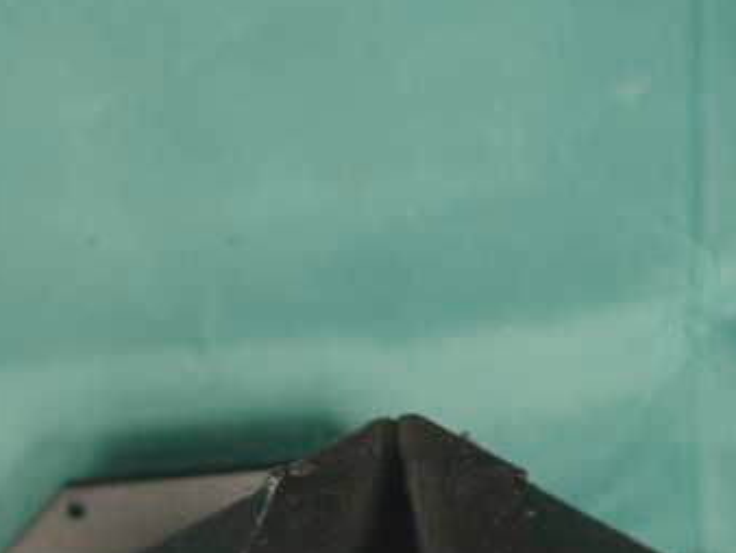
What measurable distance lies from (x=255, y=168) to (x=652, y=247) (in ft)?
0.356

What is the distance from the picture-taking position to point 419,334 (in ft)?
1.262

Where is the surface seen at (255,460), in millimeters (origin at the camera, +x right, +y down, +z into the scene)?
(-31, 51, 390)

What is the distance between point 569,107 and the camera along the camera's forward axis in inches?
14.66

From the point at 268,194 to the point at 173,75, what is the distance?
38mm

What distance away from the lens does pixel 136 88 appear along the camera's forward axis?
36.2 cm

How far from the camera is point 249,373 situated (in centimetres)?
38.3

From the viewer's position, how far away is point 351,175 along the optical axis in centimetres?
37.2

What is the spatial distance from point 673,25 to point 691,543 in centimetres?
14.9

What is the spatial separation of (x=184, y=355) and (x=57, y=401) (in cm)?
3.6

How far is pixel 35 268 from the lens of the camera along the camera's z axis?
0.371m

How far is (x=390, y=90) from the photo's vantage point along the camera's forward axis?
36.7cm

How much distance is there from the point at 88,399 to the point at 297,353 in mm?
57

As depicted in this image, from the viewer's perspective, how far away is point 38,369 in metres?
0.378

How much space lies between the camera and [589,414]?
0.395 m

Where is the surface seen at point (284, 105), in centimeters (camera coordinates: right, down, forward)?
(-2.1, -4.3, 36.6)

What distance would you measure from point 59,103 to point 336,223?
76 millimetres

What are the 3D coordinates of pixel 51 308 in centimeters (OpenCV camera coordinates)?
(-8.3, 0.8, 37.4)
